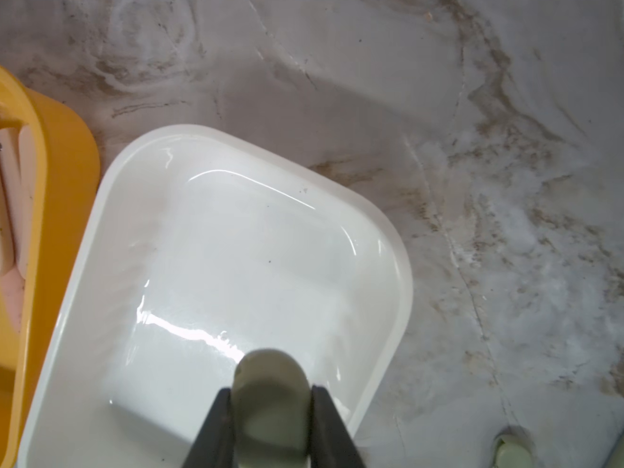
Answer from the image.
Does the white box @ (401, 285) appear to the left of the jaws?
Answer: No.
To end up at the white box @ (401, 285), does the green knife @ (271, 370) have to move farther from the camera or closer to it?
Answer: Farther.
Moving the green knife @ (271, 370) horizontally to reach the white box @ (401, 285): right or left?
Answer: Right.
